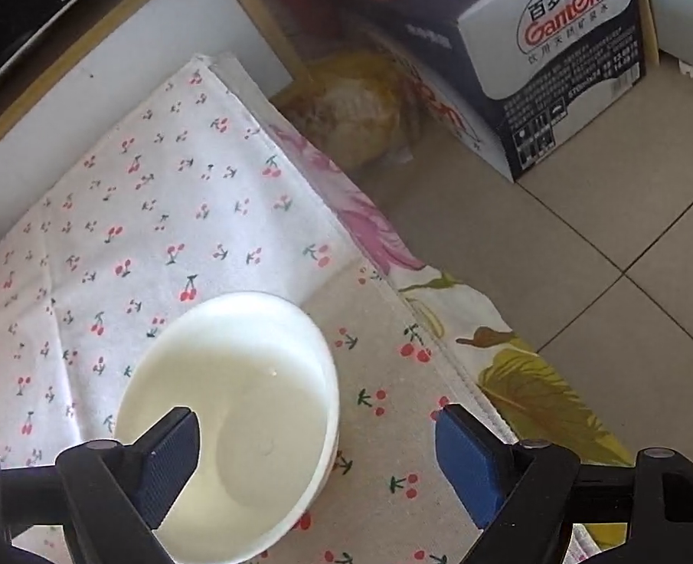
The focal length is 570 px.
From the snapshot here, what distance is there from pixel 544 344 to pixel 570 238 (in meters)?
0.125

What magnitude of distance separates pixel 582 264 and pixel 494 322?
0.368 metres

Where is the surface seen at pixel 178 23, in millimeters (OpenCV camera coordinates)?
(-153, -238, 472)

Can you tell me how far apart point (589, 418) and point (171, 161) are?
0.336m

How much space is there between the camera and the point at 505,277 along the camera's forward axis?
0.613 metres

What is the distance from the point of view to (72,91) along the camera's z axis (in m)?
0.461

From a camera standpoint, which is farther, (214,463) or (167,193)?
(167,193)

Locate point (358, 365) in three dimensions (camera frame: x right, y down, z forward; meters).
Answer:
(0.006, 0.037, 0.254)

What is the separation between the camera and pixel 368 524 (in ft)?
0.710

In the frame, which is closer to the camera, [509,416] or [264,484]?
[509,416]

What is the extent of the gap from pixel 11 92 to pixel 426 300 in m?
0.434

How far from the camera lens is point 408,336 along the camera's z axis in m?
0.249

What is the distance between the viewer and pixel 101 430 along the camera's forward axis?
30.7 cm

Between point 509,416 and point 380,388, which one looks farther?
point 380,388

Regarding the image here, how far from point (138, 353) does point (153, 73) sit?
0.962 ft

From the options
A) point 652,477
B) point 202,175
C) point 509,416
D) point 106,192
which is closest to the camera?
point 652,477

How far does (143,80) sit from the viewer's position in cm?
48.7

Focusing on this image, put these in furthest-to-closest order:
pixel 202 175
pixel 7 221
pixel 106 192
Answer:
pixel 7 221 > pixel 106 192 > pixel 202 175

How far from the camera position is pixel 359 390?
0.815 feet

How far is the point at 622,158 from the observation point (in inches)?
24.01

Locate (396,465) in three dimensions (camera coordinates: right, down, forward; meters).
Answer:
(0.021, 0.074, 0.224)

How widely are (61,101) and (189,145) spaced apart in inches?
6.50

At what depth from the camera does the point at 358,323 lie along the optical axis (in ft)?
0.868
